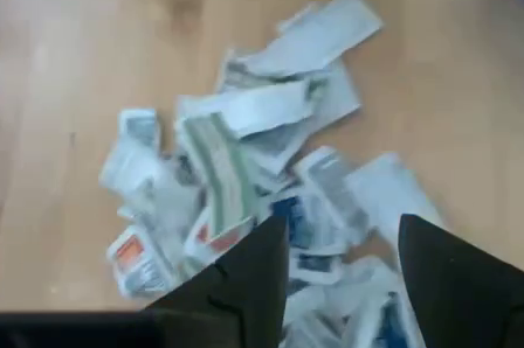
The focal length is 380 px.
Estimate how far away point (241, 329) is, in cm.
6.2
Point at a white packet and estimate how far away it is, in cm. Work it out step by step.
Position in the image: (339, 26)
Edge pixels: (267, 74), (367, 5)
Apparent span = √((367 − 267)² + (74 − 5)²) = 121 px
Real span ≈ 8.0 cm
Distance from the camera = focal length × real span ÷ apparent span = 380 × 8.0 ÷ 121 = 25.1 cm
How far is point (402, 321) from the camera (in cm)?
21.0
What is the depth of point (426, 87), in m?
0.232
